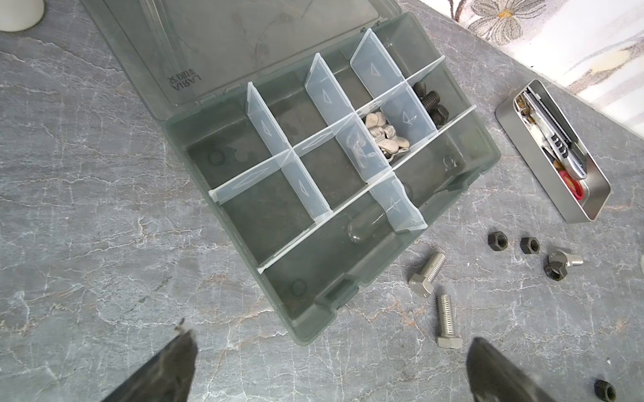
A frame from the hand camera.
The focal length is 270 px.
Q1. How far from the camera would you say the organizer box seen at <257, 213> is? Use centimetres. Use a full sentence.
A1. The distance between the lens and the organizer box seen at <257, 213> is 26.6 centimetres.

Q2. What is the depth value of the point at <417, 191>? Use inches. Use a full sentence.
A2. The point at <417, 191> sits 12.9 inches from the camera.

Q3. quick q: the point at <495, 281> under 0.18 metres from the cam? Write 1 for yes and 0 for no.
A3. 0

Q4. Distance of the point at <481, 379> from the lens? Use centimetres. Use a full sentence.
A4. The depth of the point at <481, 379> is 8.4 centimetres.

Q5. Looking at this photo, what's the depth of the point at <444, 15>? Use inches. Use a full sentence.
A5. Relative to the camera, the point at <444, 15> sits at a depth of 17.0 inches.

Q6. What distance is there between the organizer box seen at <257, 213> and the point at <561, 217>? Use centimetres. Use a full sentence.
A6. Measured point to point, the organizer box seen at <257, 213> and the point at <561, 217> are 44.0 centimetres apart.

